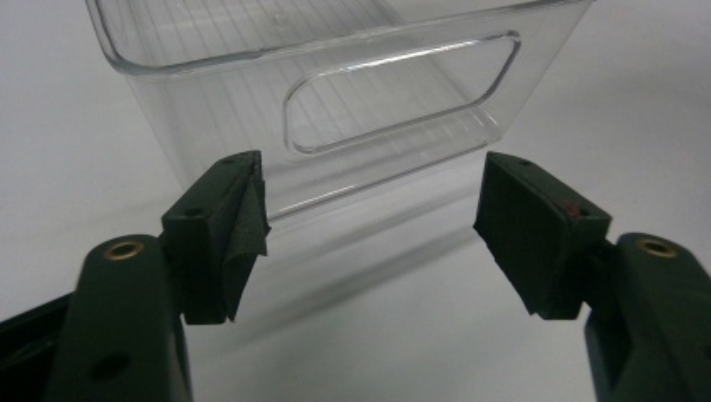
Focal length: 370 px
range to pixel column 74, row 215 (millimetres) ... 140
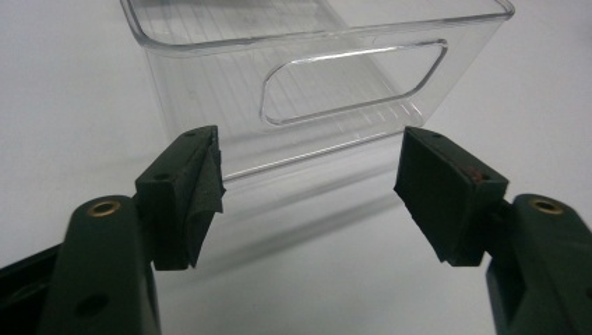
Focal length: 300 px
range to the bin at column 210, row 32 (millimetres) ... 214
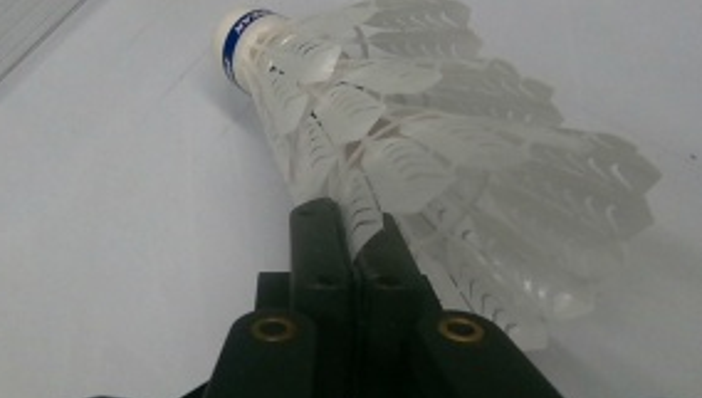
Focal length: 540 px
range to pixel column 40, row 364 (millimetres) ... 151
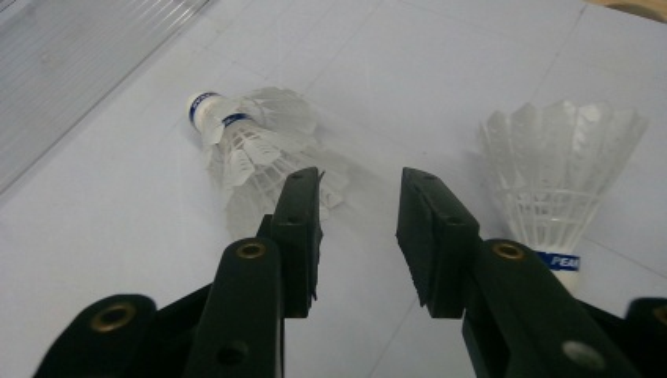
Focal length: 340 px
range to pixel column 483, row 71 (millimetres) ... 208
